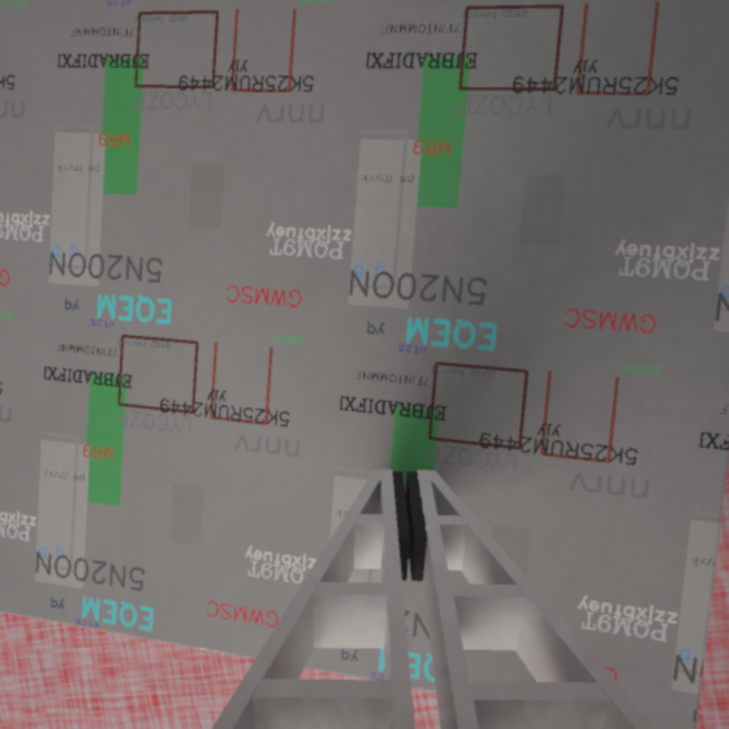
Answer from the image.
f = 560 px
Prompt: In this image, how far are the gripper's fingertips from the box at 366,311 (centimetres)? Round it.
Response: 4 centimeters away.

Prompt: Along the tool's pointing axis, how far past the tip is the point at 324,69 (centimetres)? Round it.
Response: The point at 324,69 is 4 centimeters ahead.

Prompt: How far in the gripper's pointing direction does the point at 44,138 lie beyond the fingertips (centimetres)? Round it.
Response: About 5 centimeters, forward only.

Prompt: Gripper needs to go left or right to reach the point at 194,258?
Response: Left.

